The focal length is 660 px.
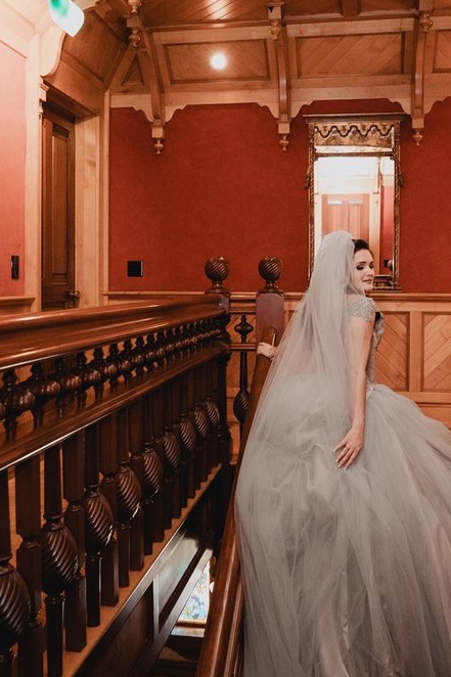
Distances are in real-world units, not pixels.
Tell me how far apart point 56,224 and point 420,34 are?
3.61 m

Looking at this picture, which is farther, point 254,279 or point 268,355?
point 254,279

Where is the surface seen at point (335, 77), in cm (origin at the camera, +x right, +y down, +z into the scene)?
(106, -251, 602)

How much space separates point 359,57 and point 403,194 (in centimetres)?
135

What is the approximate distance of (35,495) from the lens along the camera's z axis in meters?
1.63

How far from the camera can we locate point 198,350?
3.56 m

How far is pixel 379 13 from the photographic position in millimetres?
5557

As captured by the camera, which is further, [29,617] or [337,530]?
[337,530]

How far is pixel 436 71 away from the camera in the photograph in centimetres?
582

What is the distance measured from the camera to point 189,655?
405 cm

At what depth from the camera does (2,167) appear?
4571 millimetres

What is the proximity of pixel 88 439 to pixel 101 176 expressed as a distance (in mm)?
4879

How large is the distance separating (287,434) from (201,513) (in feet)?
3.44

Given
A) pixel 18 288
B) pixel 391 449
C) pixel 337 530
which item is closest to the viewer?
pixel 337 530

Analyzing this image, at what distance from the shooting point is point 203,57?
6114 millimetres

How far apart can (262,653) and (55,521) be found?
0.80m

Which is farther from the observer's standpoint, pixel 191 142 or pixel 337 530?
pixel 191 142

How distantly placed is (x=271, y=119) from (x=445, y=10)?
1.81 m

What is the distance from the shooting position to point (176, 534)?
2.84 metres

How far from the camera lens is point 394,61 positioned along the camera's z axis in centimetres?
587

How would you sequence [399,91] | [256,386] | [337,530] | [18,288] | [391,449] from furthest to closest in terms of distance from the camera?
[399,91] > [18,288] > [256,386] > [391,449] > [337,530]

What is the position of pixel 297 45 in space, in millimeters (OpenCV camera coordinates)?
(677, -2762, 5906)

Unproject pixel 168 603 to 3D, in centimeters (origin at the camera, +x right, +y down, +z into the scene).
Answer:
(-23, 107, 282)
